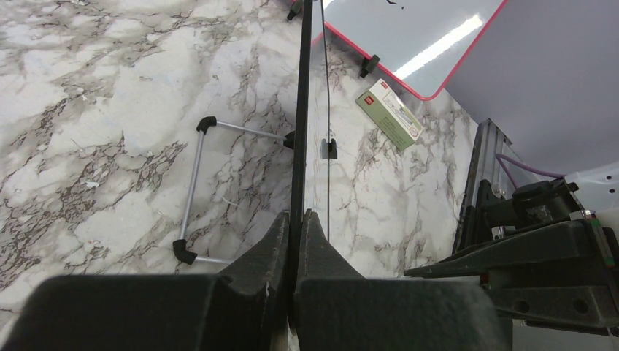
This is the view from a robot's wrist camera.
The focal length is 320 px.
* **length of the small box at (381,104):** 10.6 cm
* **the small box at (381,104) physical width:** 5.4 cm
